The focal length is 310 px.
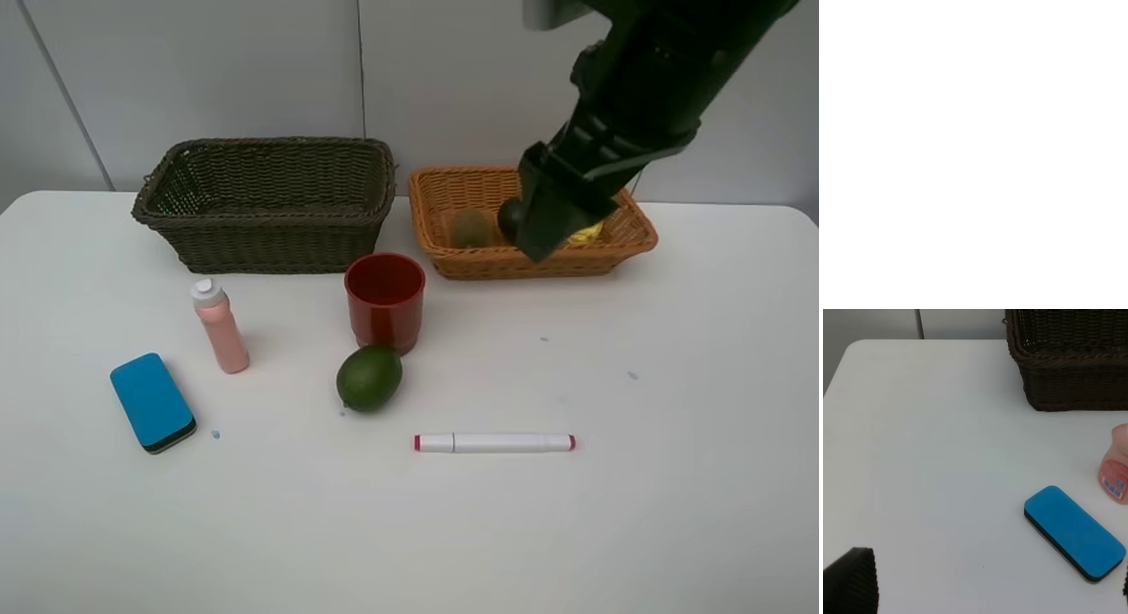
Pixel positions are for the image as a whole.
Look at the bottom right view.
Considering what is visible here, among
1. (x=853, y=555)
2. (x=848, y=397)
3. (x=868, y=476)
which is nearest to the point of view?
(x=853, y=555)

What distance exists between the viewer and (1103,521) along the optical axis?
1.292 feet

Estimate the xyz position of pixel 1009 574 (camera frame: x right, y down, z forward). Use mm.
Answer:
(38, 126, 359)

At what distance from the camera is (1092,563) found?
0.34 meters

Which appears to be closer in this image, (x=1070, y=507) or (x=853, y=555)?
(x=853, y=555)

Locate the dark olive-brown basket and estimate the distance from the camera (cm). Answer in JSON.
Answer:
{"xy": [1101, 366], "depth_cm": 42.6}

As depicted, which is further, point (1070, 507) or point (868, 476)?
point (868, 476)

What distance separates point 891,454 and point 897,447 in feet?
0.05

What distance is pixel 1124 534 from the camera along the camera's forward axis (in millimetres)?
383

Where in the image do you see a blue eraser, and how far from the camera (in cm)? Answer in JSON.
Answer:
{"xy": [1074, 533], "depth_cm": 36.5}

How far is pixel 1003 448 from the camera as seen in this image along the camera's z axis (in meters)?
0.47

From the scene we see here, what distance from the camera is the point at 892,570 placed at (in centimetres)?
36.9

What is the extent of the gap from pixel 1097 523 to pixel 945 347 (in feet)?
1.52

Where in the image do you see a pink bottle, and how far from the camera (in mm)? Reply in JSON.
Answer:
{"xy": [1127, 468], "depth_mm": 362}

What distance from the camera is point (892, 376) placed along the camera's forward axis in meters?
0.59

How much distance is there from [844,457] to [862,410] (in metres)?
0.10

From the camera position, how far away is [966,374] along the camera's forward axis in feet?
1.93

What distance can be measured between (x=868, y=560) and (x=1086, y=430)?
0.45 m

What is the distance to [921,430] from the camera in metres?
0.50

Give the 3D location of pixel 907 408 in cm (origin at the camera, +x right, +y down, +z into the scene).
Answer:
(-11.6, -9.1, 53.7)
